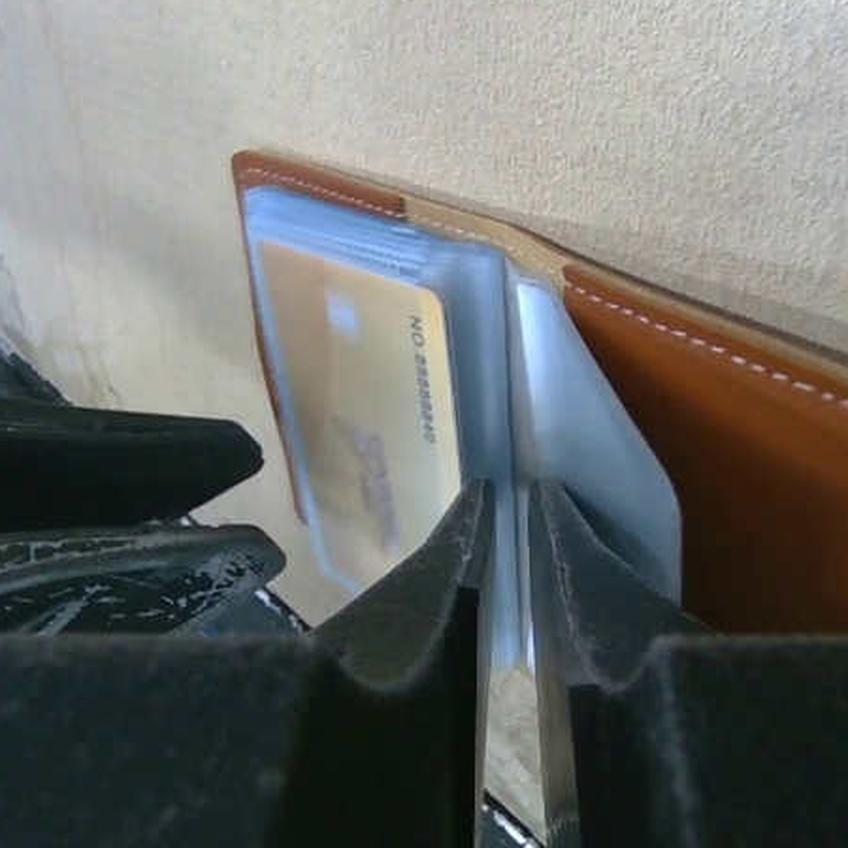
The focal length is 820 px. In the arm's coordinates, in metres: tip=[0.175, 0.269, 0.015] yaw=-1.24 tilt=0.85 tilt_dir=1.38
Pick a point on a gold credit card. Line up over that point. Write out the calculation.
Gold credit card: pixel (357, 321)
Where the gripper would land: (544, 473)
Gap right in the image ≈ -0.032 m
Gap up in the image ≈ 0.028 m
Image right, in the arm's axes = (cos(yaw), sin(yaw)) = (cos(-1.24), sin(-1.24)) = (0.325, -0.946)
Image up, in the arm's axes = (-sin(yaw), cos(yaw)) = (0.946, 0.325)
Move = gap right * image right + gap up * image up = -0.032 * (0.325, -0.946) + 0.028 * (0.946, 0.325) = (0.016, 0.039) m
Target = tip + move = (0.175, 0.269) + (0.016, 0.039) = (0.191, 0.308) m
Length of the move = sqrt(0.016^2 + 0.039^2) = 0.042 m
Lined up before moving (within 0.02 m)? 0.042 >= 0.02, so no
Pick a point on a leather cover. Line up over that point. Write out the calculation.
Leather cover: pixel (807, 453)
Where the gripper would land: (544, 473)
Gap right in the image ≈ 0.051 m
Gap up in the image ≈ 0.030 m
Image right, in the arm's axes = (cos(yaw), sin(yaw)) = (cos(-1.24), sin(-1.24)) = (0.325, -0.946)
Image up, in the arm's axes = (-sin(yaw), cos(yaw)) = (0.946, 0.325)
Move = gap right * image right + gap up * image up = 0.051 * (0.325, -0.946) + 0.030 * (0.946, 0.325) = (0.045, -0.038) m
Target = tip + move = (0.175, 0.269) + (0.045, -0.038) = (0.220, 0.231) m
Length of the move = sqrt(0.045^2 + (-0.038)^2) = 0.059 m
Lined up before moving (within 0.02 m)? 0.059 >= 0.02, so no
